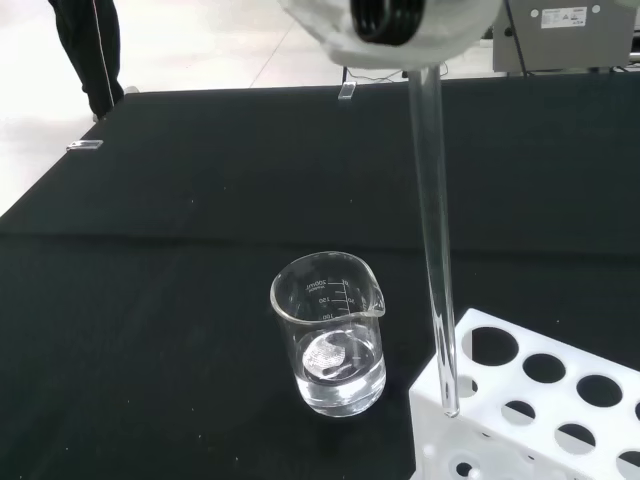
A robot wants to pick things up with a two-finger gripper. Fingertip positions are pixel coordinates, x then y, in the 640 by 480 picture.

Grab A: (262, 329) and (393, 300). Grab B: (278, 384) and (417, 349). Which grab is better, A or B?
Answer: A

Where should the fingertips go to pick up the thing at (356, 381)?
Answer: [[262, 331], [395, 303]]

